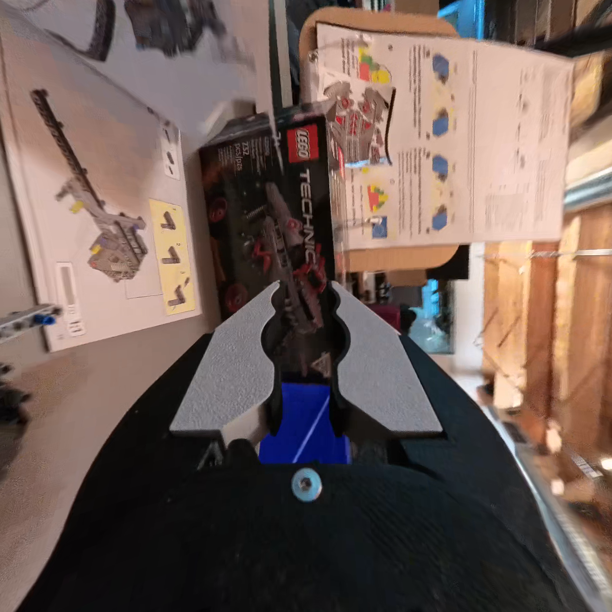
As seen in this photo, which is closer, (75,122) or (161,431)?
(161,431)

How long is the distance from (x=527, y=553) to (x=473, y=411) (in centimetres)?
2.9

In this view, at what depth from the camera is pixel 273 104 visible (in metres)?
0.45

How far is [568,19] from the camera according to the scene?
11.726 ft

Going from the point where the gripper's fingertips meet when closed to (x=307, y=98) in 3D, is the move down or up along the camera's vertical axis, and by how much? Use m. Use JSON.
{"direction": "up", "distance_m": 0.248}

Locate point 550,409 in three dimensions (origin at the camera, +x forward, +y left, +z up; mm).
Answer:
(4500, -4288, -1818)

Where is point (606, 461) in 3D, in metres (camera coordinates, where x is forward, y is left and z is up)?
(3.268, -3.820, -1.974)

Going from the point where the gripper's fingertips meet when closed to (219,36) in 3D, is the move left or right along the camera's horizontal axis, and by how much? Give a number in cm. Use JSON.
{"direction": "left", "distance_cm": 5.3}

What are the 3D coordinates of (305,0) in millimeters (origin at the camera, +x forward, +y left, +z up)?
(1894, 1, 2252)

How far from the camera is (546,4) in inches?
154.39

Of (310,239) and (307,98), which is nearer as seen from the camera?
(310,239)

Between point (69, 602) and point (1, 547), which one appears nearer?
point (69, 602)

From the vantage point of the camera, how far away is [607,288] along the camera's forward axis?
10.584 ft

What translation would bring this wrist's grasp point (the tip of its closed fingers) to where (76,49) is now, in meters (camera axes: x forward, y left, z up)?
(0.014, 0.149, 0.152)

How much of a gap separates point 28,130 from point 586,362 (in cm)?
520.5

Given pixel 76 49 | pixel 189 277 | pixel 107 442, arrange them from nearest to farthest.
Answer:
pixel 107 442
pixel 76 49
pixel 189 277

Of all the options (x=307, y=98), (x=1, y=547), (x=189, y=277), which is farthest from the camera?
(x=307, y=98)

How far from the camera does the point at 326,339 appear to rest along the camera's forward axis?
0.26 meters

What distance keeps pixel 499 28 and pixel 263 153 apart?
766.9 centimetres

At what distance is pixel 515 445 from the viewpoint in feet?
13.89

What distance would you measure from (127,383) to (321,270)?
0.19 metres

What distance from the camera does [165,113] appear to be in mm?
231

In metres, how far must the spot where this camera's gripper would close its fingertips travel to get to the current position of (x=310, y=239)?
0.11

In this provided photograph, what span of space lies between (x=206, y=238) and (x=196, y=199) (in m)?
0.04

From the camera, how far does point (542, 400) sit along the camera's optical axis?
4.65 m

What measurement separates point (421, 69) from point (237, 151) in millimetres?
300

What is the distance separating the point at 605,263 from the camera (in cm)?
318.3
